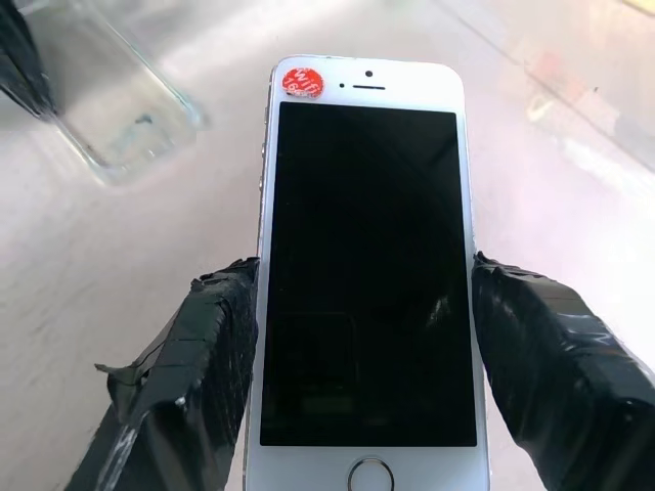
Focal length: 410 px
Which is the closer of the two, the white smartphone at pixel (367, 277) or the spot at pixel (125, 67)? Should be the white smartphone at pixel (367, 277).
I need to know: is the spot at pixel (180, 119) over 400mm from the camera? Nope
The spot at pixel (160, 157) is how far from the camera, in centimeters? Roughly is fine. Roughly 20cm from the viewpoint.
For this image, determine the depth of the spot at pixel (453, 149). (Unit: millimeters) Depth: 114mm.
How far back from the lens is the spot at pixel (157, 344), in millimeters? About 64mm from the camera.
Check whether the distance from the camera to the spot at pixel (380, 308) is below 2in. Nope
